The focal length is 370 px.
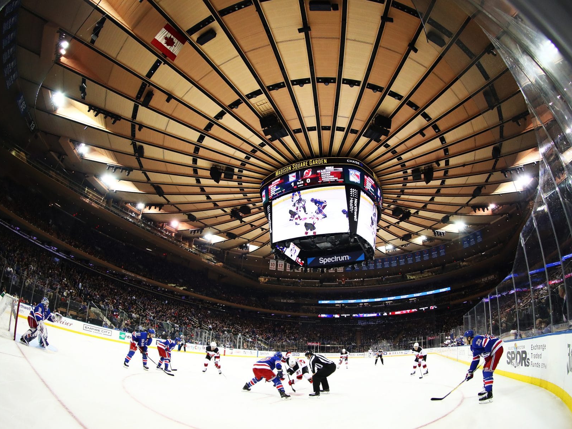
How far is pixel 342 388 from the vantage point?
11.5 metres

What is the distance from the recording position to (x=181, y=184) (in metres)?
21.1

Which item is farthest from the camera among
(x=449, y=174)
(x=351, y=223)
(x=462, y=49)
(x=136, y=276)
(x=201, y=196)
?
(x=136, y=276)

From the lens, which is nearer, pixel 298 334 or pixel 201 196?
pixel 201 196

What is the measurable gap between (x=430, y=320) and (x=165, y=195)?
123ft

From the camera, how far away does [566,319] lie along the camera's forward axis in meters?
6.48

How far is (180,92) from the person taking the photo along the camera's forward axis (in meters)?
13.4

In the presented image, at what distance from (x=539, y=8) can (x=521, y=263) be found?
10290 mm

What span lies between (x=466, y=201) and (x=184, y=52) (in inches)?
738

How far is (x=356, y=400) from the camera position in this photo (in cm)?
908

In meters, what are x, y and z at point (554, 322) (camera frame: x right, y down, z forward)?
(5.48, 2.19, 7.55)

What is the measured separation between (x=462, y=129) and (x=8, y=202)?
26.1 m

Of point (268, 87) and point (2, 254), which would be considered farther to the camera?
point (2, 254)

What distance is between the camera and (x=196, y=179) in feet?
66.1

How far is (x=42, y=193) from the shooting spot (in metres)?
26.1

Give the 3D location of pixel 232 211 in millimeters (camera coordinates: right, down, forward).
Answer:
(-3396, -204, 23297)

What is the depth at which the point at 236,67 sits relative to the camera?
486 inches

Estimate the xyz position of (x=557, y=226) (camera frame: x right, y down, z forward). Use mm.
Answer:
(4484, 205, 6101)

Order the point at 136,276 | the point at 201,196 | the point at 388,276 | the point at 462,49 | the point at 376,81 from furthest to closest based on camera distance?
the point at 388,276 → the point at 136,276 → the point at 201,196 → the point at 376,81 → the point at 462,49

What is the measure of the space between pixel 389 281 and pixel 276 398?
39.6 metres

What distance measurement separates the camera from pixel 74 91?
45.0 feet

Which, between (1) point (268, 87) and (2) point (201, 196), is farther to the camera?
(2) point (201, 196)

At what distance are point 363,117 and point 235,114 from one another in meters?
5.23
